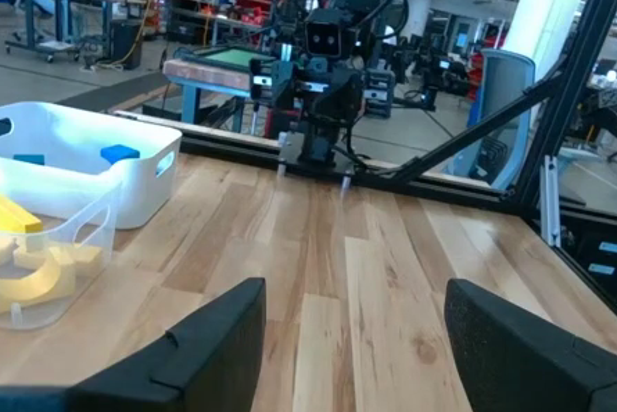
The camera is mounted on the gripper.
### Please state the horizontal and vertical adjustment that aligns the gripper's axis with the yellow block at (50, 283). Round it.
Left 0.20 m, down 0.09 m.

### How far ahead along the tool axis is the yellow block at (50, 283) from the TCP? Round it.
Approx. 0.18 m.

